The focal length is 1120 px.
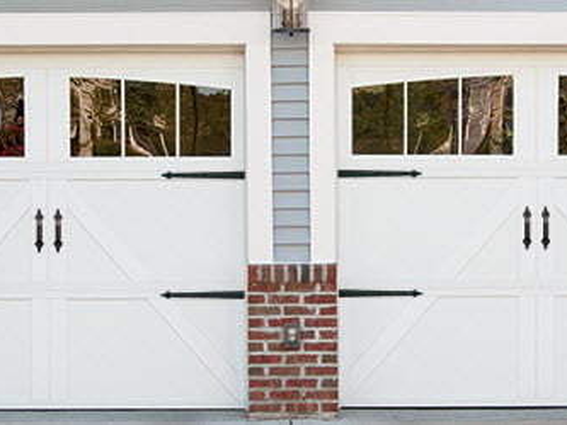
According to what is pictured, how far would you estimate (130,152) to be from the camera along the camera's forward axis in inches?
240

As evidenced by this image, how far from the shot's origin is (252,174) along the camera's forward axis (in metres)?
5.87

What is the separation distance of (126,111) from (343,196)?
1256mm

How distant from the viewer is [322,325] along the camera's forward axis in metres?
5.88

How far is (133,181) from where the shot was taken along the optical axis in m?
6.07

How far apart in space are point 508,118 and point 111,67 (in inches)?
85.2

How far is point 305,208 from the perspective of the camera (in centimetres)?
589

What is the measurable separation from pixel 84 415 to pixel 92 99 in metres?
1.71

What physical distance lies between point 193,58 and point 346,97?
85 centimetres

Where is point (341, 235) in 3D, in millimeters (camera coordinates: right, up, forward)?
(313, -124, 6055)

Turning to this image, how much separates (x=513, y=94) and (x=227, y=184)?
162 centimetres

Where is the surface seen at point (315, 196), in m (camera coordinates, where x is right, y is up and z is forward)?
(0.17, 0.08, 5.87)

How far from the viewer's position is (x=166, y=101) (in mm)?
6057

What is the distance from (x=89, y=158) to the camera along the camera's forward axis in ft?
19.9

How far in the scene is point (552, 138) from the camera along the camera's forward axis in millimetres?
6058

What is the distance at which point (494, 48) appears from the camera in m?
5.99

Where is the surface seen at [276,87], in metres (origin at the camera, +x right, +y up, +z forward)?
(-0.04, 0.65, 5.85)

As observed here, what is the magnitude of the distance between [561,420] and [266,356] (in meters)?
1.60
